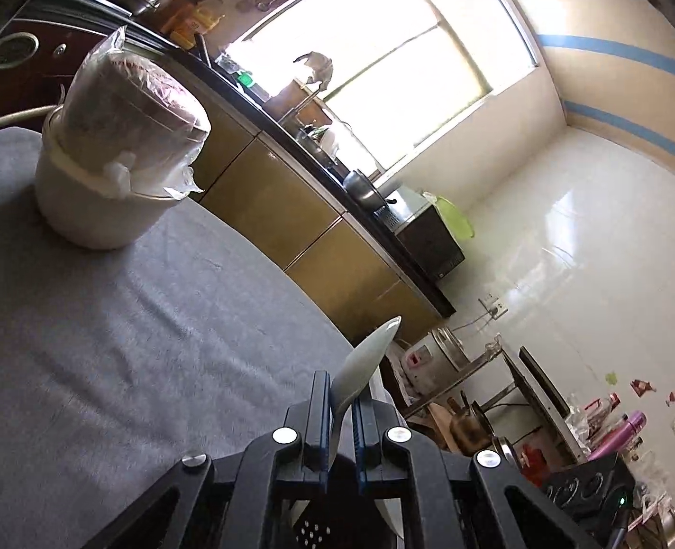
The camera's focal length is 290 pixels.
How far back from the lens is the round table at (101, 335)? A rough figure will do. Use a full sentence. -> The camera sees the round table at (101, 335) at a depth of 16 cm.
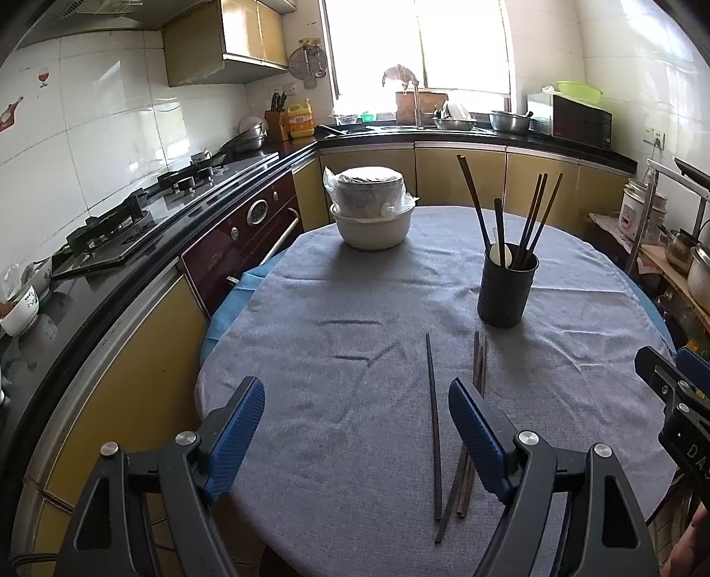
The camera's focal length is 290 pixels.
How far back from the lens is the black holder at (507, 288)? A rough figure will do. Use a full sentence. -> The camera sees the black holder at (507, 288) at a depth of 34 cm.
